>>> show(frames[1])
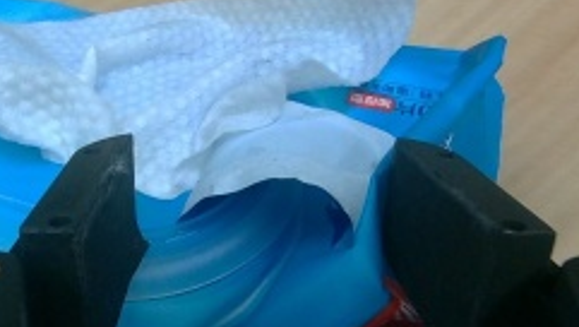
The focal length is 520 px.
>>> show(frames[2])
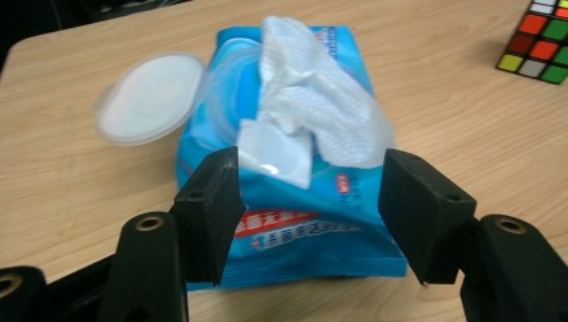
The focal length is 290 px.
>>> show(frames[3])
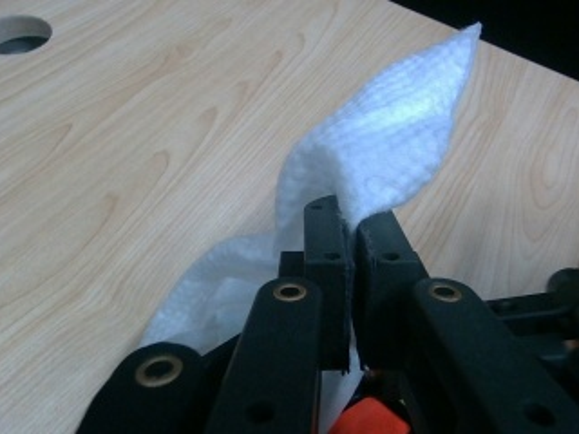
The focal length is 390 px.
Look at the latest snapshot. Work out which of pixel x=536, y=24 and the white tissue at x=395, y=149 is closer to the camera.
white tissue at x=395, y=149

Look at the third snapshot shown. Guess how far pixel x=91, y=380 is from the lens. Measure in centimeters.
17.8

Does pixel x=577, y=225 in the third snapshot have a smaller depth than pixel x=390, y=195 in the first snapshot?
no

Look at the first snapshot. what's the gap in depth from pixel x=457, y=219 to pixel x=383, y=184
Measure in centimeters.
2.2

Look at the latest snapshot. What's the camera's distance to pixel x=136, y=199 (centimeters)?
23.1

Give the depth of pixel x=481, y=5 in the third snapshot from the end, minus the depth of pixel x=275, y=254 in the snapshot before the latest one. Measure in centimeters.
9.6

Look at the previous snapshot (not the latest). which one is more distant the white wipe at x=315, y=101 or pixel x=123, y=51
pixel x=123, y=51

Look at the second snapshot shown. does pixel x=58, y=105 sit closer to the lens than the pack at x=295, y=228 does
no

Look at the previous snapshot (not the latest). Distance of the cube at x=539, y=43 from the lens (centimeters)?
26.0

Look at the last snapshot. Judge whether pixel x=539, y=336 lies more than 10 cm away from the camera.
no

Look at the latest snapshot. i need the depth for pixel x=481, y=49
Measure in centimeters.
34.4

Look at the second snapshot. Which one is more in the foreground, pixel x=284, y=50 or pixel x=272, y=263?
pixel x=272, y=263

